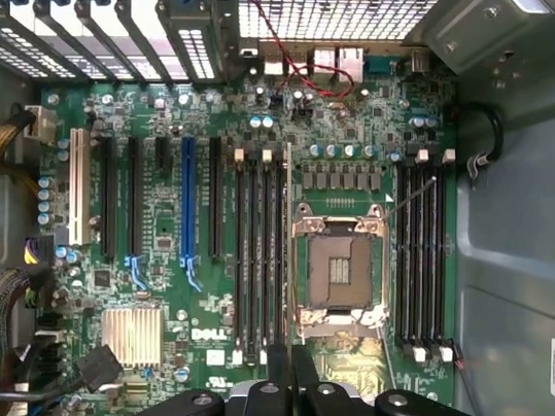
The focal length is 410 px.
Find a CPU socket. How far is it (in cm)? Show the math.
Pixel: (340, 263)
Edge pixels: (340, 217), (342, 331)
Apparent size = √((342 − 340)² + (331 − 217)²) = 114 px
Real size ≈ 8.6 cm
Depth = focal length × real size ÷ apparent size = 410 × 8.6 ÷ 114 = 30.9 cm
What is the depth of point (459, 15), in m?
0.221
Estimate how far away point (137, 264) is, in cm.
29.7
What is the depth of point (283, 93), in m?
0.313
